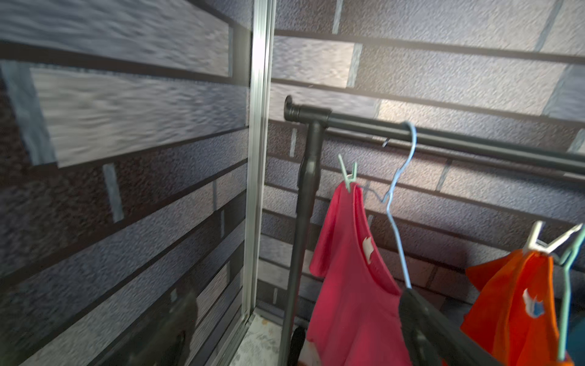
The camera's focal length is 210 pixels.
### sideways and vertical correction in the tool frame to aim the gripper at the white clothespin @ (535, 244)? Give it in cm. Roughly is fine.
right: 33 cm, then down: 11 cm

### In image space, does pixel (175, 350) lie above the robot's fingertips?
no

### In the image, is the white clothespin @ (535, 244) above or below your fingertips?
above

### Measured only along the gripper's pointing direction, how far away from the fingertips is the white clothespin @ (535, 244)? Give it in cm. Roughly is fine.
15 cm

